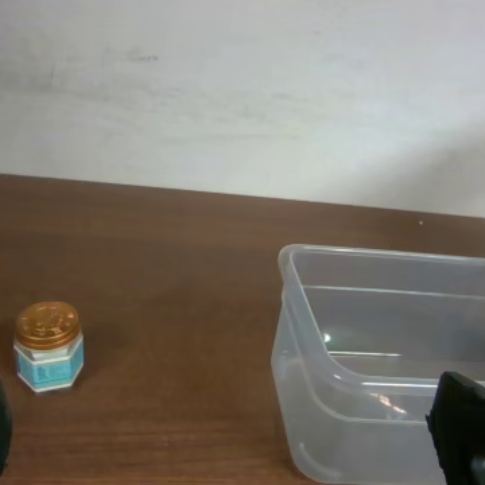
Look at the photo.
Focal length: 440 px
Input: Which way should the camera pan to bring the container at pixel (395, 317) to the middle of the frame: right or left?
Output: right
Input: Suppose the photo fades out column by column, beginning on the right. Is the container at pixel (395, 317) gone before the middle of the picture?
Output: yes
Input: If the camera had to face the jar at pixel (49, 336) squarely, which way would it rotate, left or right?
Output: left
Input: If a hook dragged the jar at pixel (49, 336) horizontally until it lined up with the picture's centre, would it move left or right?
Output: right
